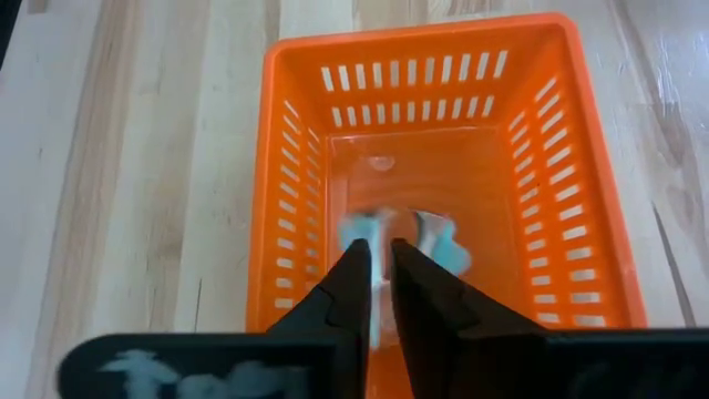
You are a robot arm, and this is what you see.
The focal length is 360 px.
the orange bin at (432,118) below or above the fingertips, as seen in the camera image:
Above.
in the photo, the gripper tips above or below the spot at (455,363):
Above.
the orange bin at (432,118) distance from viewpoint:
6.8 inches.
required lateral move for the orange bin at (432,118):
Right.
